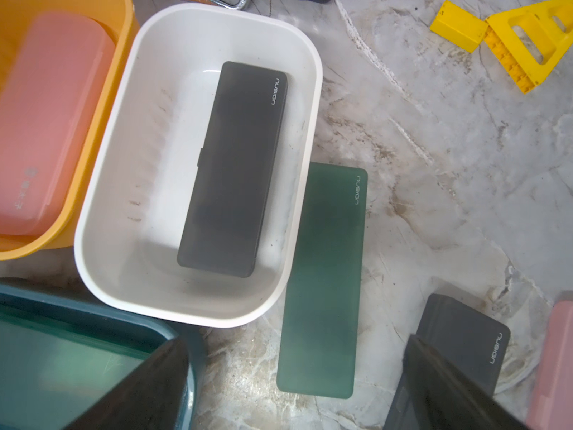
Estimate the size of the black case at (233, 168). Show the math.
Real size: about 19.3 cm
Edges: (213, 272), (253, 66)
Size in the image = sqrt((253 - 213)^2 + (272 - 66)^2) = 210 px
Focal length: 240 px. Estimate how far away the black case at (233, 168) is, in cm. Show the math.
Depth = focal length * real size / size in the image = 240 * 19.3 / 210 = 22.1 cm
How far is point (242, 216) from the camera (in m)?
0.22
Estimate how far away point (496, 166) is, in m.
0.28
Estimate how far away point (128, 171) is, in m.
0.21
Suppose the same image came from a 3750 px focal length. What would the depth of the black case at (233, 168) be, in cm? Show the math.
Depth = focal length * real size / size in the image = 3750 * 19.3 / 210 = 344.6 cm
